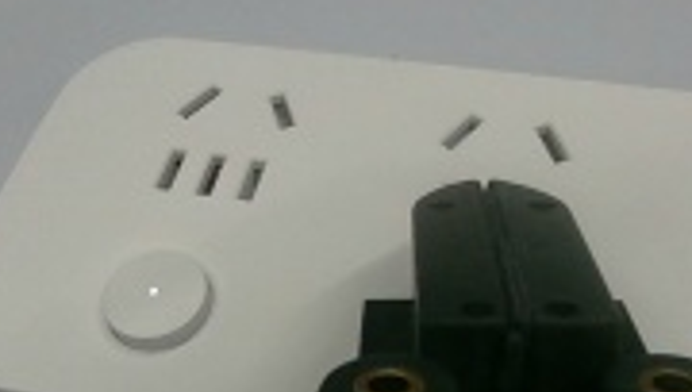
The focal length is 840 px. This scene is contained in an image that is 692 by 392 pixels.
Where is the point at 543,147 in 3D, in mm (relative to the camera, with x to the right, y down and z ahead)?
(31, -7, 129)

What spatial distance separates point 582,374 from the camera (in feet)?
0.261

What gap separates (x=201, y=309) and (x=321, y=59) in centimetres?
5.1

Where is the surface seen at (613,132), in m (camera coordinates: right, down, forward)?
(0.041, -0.010, 0.126)

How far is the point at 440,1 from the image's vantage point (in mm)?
200

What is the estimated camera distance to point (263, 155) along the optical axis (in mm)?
130

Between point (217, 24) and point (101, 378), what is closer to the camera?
point (101, 378)

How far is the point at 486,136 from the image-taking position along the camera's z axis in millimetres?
129

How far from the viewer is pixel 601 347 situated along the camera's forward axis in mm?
79

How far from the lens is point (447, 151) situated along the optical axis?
0.127 m

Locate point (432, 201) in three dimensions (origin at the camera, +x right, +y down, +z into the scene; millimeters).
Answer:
(12, 1, 115)

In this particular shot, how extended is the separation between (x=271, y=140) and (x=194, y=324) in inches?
1.34

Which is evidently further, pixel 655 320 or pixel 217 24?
pixel 217 24

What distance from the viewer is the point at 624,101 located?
0.130 m

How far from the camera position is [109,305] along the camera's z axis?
0.114 m

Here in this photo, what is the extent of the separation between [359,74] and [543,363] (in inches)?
2.85

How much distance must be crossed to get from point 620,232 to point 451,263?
3.6 centimetres

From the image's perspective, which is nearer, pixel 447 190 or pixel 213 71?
pixel 447 190

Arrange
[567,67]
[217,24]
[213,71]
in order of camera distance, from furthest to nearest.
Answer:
[217,24] > [567,67] > [213,71]

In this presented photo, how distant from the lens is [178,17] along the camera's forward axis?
20.6 centimetres

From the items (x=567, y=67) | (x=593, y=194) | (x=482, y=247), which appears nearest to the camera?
(x=482, y=247)

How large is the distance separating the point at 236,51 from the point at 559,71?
73mm
